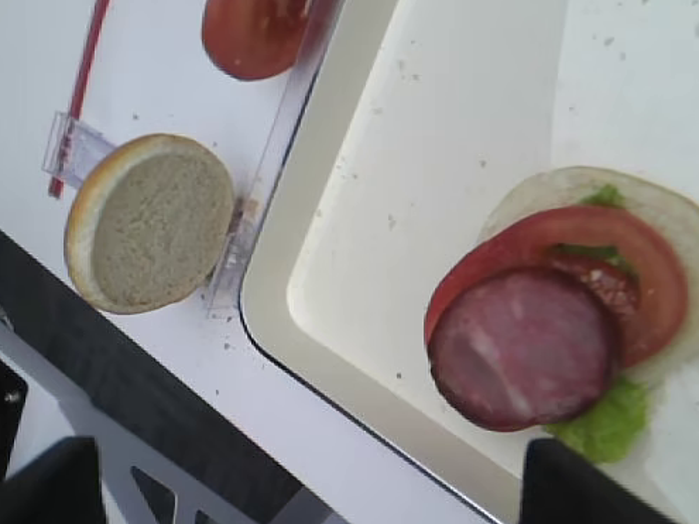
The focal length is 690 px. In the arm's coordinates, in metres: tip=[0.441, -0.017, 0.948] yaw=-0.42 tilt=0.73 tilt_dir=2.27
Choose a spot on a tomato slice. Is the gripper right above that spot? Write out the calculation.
Tomato slice: pixel (627, 273)
Going straight down, the gripper lands at: (563, 379)
Offset right in the picture ≈ 0.013 m
Offset up in the picture ≈ 0.034 m
Picture right, in the arm's axes = (cos(yaw), sin(yaw)) = (cos(-0.42), sin(-0.42)) = (0.913, -0.408)
Picture up, in the arm's axes = (-sin(yaw), cos(yaw)) = (0.408, 0.913)
Move = offset right × picture right + offset up × picture up = 0.013 × (0.913, -0.408) + 0.034 × (0.408, 0.913) = (0.026, 0.026) m
Target = tip + move = (0.441, -0.017) + (0.026, 0.026) = (0.467, 0.009) m
Length of the move = √(0.026² + 0.026²) = 0.037 m
Lined up (within 0.02 m)? 0.037 ≥ 0.02, so no
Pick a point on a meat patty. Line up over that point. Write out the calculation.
Meat patty: pixel (521, 348)
Going straight down, the gripper lands at: (563, 379)
Offset right in the picture ≈ -0.014 m
Offset up in the picture ≈ 0.009 m
Picture right, in the arm's axes = (cos(yaw), sin(yaw)) = (cos(-0.42), sin(-0.42)) = (0.913, -0.408)
Picture up, in the arm's axes = (-sin(yaw), cos(yaw)) = (0.408, 0.913)
Move = offset right × picture right + offset up × picture up = -0.014 × (0.913, -0.408) + 0.009 × (0.408, 0.913) = (-0.009, 0.014) m
Target = tip + move = (0.441, -0.017) + (-0.009, 0.014) = (0.432, -0.003) m
Length of the move = √((-0.009)² + 0.014²) = 0.017 m
Lined up before moving (within 0.02 m)? 0.017 < 0.02, so yes
